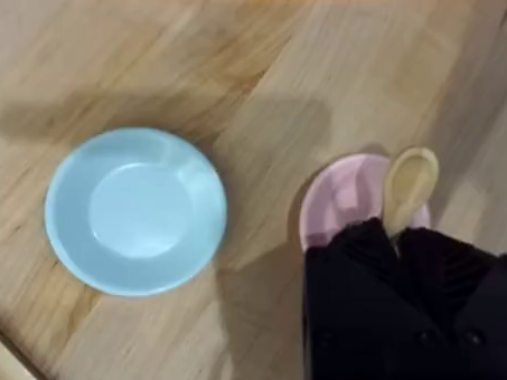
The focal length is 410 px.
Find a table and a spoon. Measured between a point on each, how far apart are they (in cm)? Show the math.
Table: pixel (277, 67), depth ≈ 22.2 cm
Spoon: pixel (410, 183), depth ≈ 19.8 cm
Gap across the image ≈ 9.2 cm
Depth gap = 22.2 - 19.8 = 2.4 cm
Distance = sqrt(gap across the image^2 + depth gap^2) = sqrt(9.2^2 + 2.4^2) = 9.5 cm
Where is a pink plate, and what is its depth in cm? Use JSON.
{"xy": [336, 201], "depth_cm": 21.9}
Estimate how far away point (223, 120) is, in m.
0.213
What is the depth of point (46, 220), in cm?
17.7
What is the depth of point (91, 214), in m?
0.187
